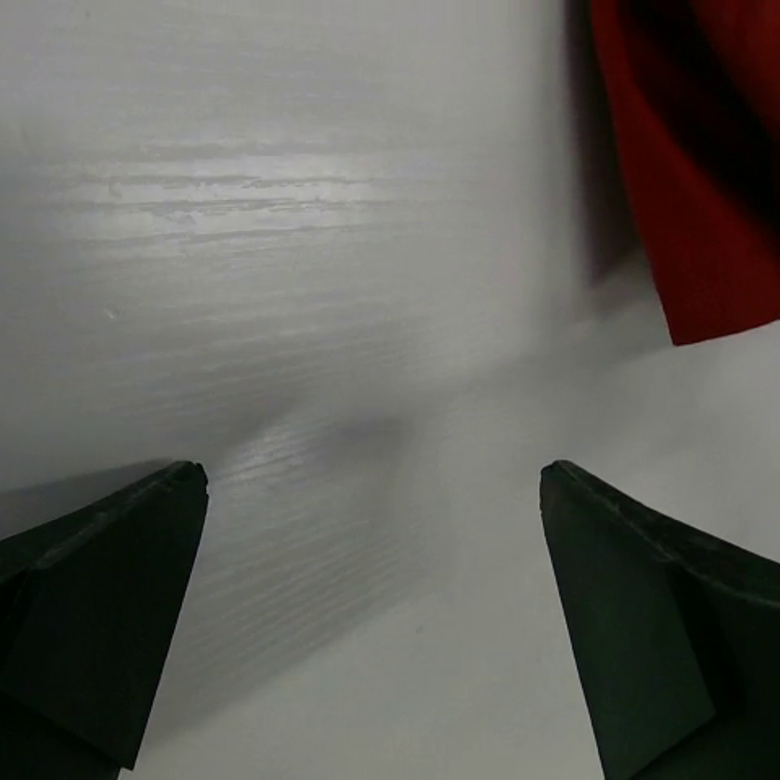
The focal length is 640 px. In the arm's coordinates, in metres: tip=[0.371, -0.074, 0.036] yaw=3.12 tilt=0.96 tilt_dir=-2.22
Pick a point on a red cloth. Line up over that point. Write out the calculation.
Red cloth: pixel (743, 98)
Spot straight below the gripper: (301, 447)
Gap right in the image ≈ 0.138 m
Gap up in the image ≈ 0.102 m
Image right, in the arm's axes = (cos(yaw), sin(yaw)) = (cos(3.12), sin(3.12)) = (-1.000, 0.022)
Image up, in the arm's axes = (-sin(yaw), cos(yaw)) = (-0.022, -1.000)
Move = gap right · image right + gap up · image up = 0.138 · (-1.000, 0.022) + 0.102 · (-0.022, -1.000) = (-0.140, -0.099) m
Goal = tip + move = (0.371, -0.074) + (-0.140, -0.099) = (0.231, -0.173) m
Length of the move = √((-0.140)² + (-0.099)²) = 0.171 m
Lined up before the move (within 0.02 m)? 0.171 ≥ 0.02, so no
